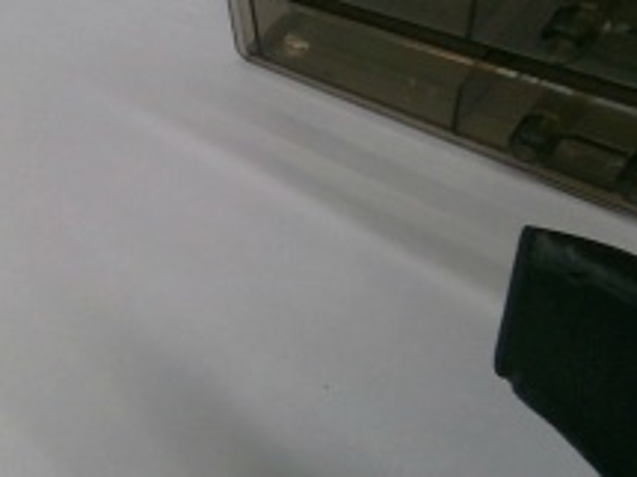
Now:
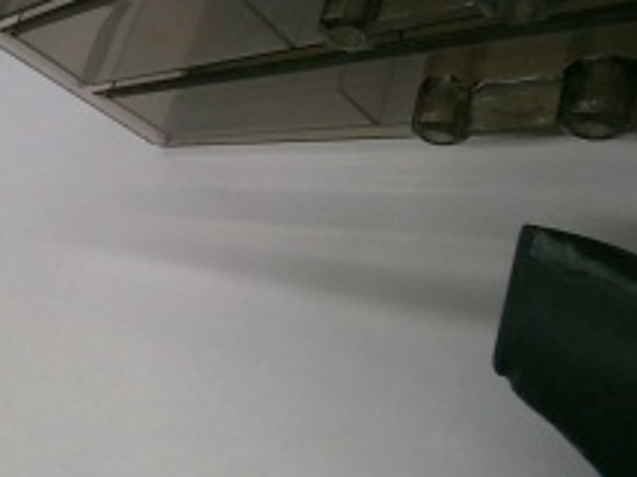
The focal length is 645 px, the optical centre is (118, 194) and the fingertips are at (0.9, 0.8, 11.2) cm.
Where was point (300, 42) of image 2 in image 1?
[477, 38]
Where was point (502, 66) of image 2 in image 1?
[591, 127]
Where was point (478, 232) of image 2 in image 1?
[498, 232]
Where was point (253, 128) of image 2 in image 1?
[347, 83]
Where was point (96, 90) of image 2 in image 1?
out of view
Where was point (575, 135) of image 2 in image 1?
[620, 196]
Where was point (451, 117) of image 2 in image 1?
[543, 145]
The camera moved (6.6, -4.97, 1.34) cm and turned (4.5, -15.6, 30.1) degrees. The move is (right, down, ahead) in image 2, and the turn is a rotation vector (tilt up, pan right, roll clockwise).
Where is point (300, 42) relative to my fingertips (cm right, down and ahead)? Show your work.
Match in image 1: (477, 38)
Lens distortion: small
With the camera's turn undone = (477, 38) rotated by (-4.5, 15.6, -30.1) degrees = (582, -168)
Shift in x = 582 − 300 = 282 px
Pixels from centre = 582 − 118 = 464 px
Depth = (focal length × move right − pixels from centre × move ahead) / shift = (645 × 6.6 − 464 × 1.34) / 282 = (4257 − 621.76) / 282 = 3635.24 / 282 = 12.9 cm
Right of the camera = (x − centre x) × depth / focal length = (300 − 118) × 12.9 / 645 = 3.6 cm
Down from the camera = (y − centre y) × depth / focal length = (42 − 194) × 12.9 / 645 = -3.0 cm
From the fingertips = (right, down, depth) − fingertips = (3.6, -3.0, 12.9) − (0.9, 0.8, 11.2) = (2.7, -3.8, 1.7) cm
Between the fingers? no
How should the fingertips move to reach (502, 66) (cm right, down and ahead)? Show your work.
Match in image 1: (591, 127)
Lens distortion: small
With the camera's turn undone = (591, 127) rotated by (-4.5, 15.6, -30.1) degrees = (789, -172)
Shift in x = 789 − 502 = 287 px
Pixels from centre = 789 − 118 = 671 px
Depth = (focal length × move right − pixels from centre × move ahead) / shift = (645 × 6.6 − 671 × 1.34) / 287 = (4257 − 899.14) / 287 = 3357.86 / 287 = 11.7 cm
Right of the camera = (x − centre x) × depth / focal length = (502 − 118) × 11.7 / 645 = 7.0 cm
Down from the camera = (y − centre y) × depth / focal length = (66 − 194) × 11.7 / 645 = -2.3 cm
From the fingertips = (right, down, depth) − fingertips = (7.0, -2.3, 11.7) − (0.9, 0.8, 11.2) = (6.1, -3.1, 0.5) cm
Between the fingers? no
